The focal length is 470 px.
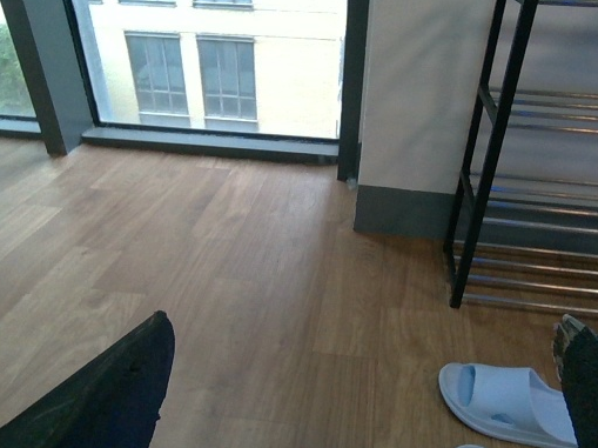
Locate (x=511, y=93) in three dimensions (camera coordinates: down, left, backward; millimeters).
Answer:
(-159, -260, -563)

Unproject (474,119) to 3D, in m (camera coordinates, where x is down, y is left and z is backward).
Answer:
(-0.186, -0.312, -0.823)

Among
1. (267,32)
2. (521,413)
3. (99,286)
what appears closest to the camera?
(521,413)

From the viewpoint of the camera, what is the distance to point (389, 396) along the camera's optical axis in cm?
66.9

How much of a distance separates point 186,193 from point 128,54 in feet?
2.044

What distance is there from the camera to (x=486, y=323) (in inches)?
30.64

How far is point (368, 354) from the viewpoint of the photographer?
0.735 metres

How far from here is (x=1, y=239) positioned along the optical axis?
1044 millimetres

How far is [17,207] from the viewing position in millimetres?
1156

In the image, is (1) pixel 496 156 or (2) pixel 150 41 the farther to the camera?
(2) pixel 150 41

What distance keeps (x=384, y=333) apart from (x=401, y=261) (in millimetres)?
198

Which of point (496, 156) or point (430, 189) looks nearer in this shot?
point (496, 156)

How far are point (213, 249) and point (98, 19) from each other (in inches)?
37.84

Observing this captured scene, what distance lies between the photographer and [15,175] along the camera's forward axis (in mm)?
1310

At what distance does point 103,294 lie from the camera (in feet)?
2.880

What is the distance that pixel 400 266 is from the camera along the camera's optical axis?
0.914 meters

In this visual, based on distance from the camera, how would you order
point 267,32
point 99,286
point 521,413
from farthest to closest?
point 267,32
point 99,286
point 521,413

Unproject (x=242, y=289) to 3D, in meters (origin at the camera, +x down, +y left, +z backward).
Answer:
(0.122, 0.104, -0.877)

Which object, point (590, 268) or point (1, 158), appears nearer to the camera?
point (590, 268)

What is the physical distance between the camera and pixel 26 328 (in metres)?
0.811

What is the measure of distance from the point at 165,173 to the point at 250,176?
0.238 m

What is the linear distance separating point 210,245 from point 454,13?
632 mm

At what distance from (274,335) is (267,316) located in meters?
0.047
